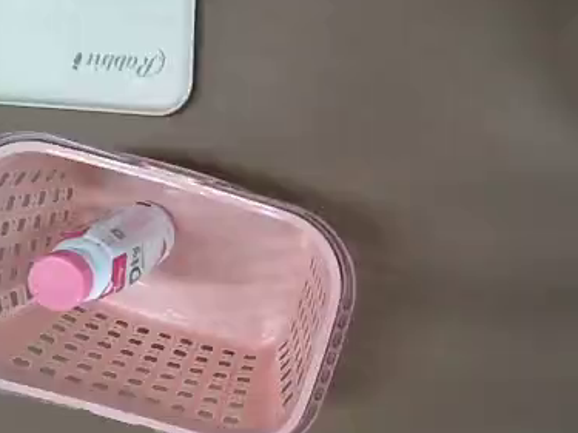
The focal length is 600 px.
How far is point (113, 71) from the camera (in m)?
0.561
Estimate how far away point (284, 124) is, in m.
0.574
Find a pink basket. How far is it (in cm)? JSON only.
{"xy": [213, 355], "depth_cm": 58.6}
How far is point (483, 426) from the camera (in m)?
0.639
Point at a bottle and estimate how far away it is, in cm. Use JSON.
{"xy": [104, 256], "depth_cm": 42.6}
